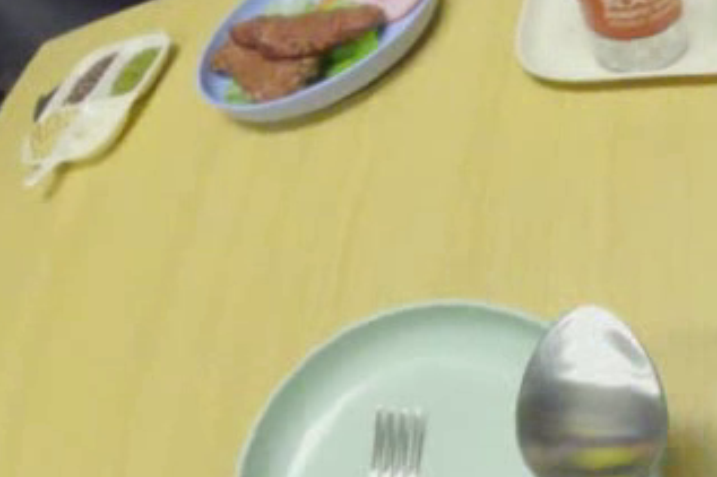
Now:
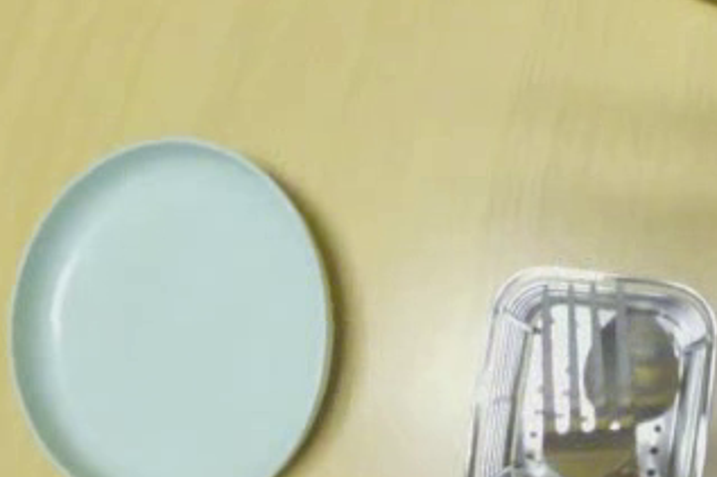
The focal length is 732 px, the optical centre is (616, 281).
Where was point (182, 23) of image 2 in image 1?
[393, 190]
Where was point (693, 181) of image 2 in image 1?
out of view
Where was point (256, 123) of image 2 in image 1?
[510, 282]
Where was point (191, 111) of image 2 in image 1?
[427, 277]
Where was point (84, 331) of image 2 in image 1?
out of view
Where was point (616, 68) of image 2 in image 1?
out of view
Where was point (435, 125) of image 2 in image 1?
[713, 264]
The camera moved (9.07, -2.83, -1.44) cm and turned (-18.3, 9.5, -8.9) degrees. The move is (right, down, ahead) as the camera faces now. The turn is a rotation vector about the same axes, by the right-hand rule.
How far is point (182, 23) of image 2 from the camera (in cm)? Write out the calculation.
Same point in image 1: (393, 190)
Lens distortion: too large to triangulate
Depth ≈ 36.1 cm
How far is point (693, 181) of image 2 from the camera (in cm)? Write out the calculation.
Same point in image 1: out of view, so can't triangulate
Depth ≈ 35.3 cm
